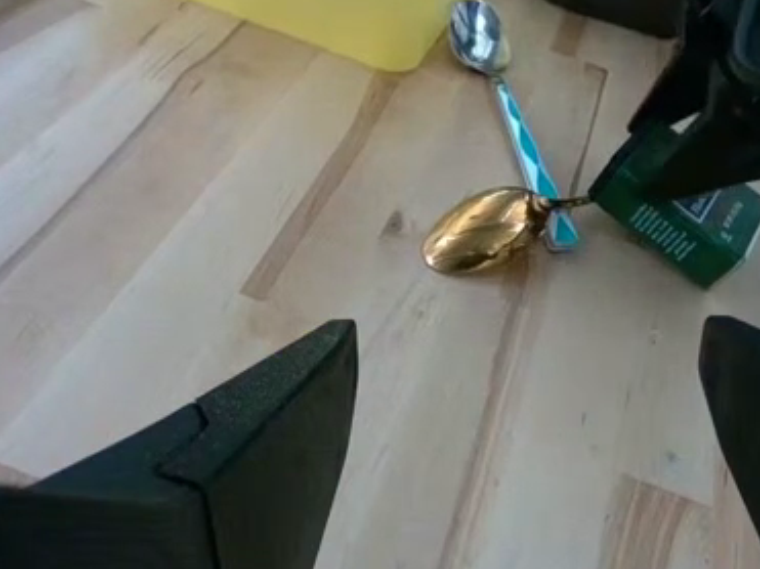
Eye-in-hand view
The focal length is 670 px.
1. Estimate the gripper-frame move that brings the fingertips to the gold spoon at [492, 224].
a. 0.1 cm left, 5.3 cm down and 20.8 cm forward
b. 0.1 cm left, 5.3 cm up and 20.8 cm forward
a. 0.1 cm left, 5.3 cm down and 20.8 cm forward
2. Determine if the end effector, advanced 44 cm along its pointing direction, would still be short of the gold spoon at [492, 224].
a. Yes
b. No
b. No
